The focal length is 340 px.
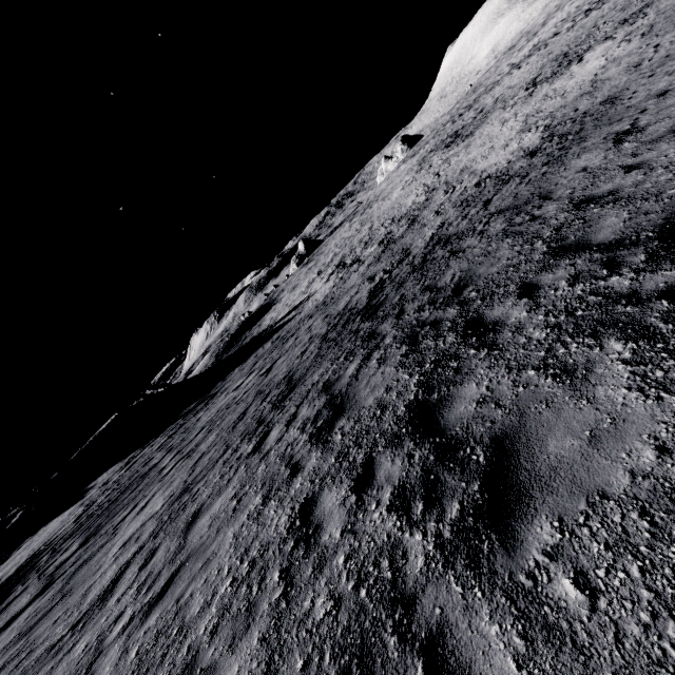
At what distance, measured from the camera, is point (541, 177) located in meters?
11.1

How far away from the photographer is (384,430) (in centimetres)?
520

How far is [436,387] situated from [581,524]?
9.37ft

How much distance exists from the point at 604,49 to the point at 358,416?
2605cm

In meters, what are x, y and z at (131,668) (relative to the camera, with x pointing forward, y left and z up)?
(4.55, 2.78, -4.46)

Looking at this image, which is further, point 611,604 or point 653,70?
point 653,70

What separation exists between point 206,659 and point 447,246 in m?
12.4

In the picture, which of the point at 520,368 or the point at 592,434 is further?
the point at 520,368

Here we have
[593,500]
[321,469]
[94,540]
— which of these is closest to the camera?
[593,500]

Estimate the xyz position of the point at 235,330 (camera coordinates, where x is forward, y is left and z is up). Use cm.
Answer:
(6638, 2002, 135)

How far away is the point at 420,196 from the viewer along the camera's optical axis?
29.4 meters

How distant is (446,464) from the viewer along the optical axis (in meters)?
3.78

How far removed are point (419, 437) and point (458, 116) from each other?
243 feet

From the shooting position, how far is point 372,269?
2036cm

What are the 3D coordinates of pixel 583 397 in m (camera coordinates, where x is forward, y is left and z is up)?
(3.30, -2.41, -0.58)

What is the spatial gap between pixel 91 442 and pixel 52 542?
21.8 metres

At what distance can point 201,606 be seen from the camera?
4629mm

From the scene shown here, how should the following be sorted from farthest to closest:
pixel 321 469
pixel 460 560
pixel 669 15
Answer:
pixel 669 15
pixel 321 469
pixel 460 560

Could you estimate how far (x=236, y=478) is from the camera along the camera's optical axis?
7.67m

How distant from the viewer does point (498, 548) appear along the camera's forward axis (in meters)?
2.68

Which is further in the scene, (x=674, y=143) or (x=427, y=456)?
(x=674, y=143)

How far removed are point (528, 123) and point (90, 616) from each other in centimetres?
2714

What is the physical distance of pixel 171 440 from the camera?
18.7 metres
